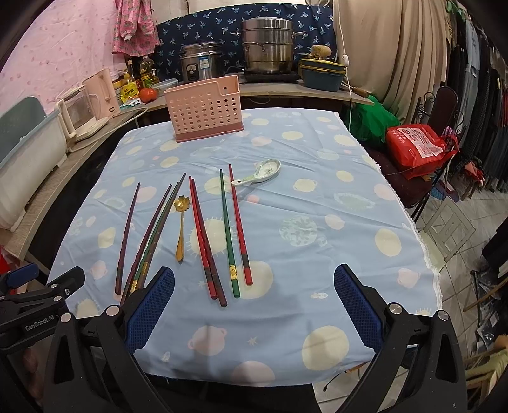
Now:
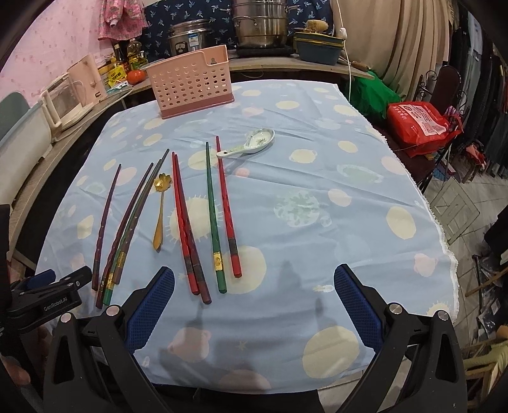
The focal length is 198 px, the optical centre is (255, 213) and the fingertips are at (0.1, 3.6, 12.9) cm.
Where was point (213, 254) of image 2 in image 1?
[229, 267]
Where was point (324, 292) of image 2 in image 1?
[319, 299]
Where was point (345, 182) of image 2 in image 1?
[340, 208]
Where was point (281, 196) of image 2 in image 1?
[285, 221]
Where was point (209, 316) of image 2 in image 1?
[225, 316]
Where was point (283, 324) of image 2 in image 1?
[286, 323]
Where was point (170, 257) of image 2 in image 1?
[192, 268]
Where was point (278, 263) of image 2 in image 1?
[282, 275]
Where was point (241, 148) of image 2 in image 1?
[252, 177]
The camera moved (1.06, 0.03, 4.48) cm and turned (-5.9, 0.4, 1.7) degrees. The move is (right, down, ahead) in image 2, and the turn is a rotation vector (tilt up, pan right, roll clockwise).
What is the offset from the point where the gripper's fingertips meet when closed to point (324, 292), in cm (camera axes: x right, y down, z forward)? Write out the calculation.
In image 1: (319, 299)
Lens distortion: too large to triangulate
Depth by eye ≈ 16.2 cm
Right of the camera ≈ 6.3 cm
Down from the camera ≈ 7.2 cm
Offset = (right, down, depth) - fingertips = (6.3, 7.2, 16.2) - (0.1, 3.6, 12.9) = (6.2, 3.6, 3.3) cm
Between the fingers? no
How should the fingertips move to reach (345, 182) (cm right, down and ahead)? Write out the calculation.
In image 1: (340, 208)
Lens distortion: small
Without the rotation = (340, 208) rotated by (5.9, -0.4, -1.7) degrees = (339, 185)
Shift in x = 339 - 345 = -6 px, too small to triangulate
Depth by eye ≈ 23.8 cm
Right of the camera ≈ 11.8 cm
Down from the camera ≈ -4.1 cm
Offset = (right, down, depth) - fingertips = (11.8, -4.1, 23.8) - (0.1, 3.6, 12.9) = (11.7, -7.7, 10.9) cm
Between the fingers? no
